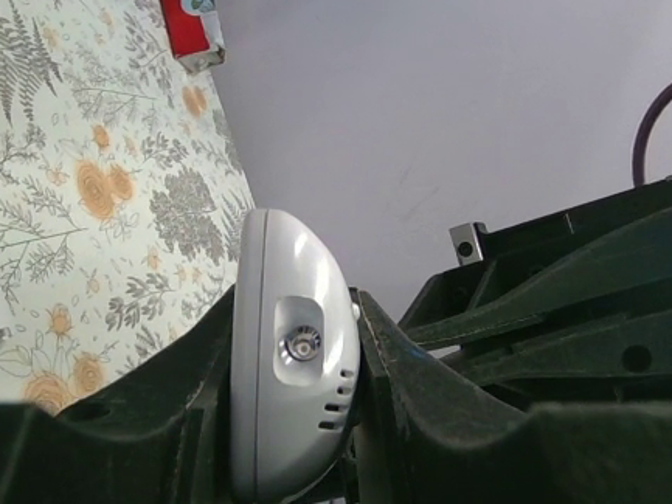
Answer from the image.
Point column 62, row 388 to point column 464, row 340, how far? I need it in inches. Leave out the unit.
10.0
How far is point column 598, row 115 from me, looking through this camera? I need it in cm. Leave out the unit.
76.0
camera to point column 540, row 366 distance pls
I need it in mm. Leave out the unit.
180
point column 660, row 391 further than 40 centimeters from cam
nope
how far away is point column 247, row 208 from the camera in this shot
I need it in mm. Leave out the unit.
760
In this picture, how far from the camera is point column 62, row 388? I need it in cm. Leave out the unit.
33.8
